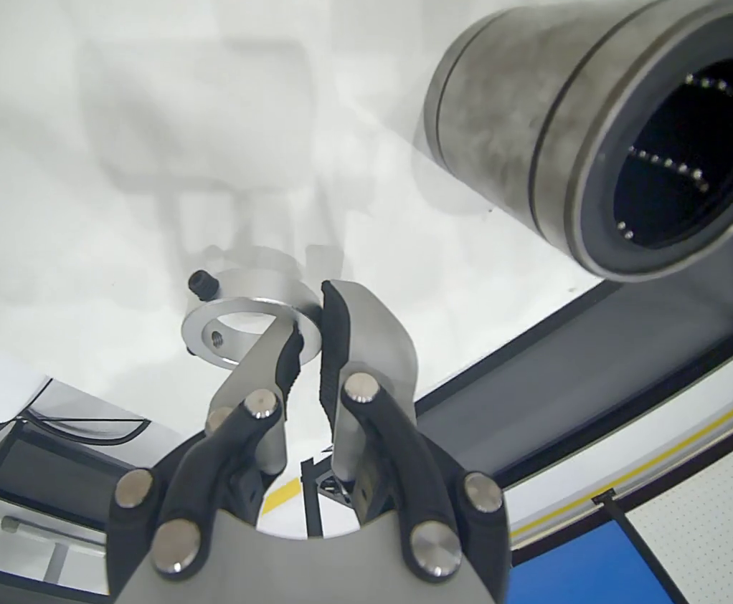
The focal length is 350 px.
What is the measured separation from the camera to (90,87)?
0.086 meters

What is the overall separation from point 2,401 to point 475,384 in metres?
0.727

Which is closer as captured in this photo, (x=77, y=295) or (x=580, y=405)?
(x=77, y=295)

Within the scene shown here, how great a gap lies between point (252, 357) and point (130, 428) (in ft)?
3.874

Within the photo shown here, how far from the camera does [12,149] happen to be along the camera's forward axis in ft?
0.290

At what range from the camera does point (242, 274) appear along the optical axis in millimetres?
115

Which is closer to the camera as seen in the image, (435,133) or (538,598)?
(435,133)

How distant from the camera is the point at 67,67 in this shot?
82mm

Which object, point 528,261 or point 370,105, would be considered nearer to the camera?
point 370,105

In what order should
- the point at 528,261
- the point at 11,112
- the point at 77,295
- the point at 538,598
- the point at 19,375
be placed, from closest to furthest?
the point at 11,112 < the point at 77,295 < the point at 528,261 < the point at 19,375 < the point at 538,598

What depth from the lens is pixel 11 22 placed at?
0.072 metres

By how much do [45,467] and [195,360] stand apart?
126.5 cm

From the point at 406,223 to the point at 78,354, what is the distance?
6.17 inches

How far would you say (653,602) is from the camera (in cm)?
163.4

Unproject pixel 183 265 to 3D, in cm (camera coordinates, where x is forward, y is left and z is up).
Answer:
(12.6, 7.2, 1.4)

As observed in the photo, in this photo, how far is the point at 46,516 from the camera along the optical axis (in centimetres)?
106.5

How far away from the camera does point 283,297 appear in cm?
11.4

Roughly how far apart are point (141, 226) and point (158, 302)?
0.113ft

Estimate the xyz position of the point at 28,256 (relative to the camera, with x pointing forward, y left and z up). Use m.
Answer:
(0.108, 0.125, 0.017)

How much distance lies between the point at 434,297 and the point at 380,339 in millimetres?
71

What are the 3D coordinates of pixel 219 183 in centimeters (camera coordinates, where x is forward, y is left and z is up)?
(11.2, 5.1, 4.0)

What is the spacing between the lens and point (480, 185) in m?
0.100

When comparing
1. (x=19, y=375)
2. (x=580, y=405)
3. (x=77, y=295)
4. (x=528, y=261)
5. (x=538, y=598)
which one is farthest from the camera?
(x=538, y=598)
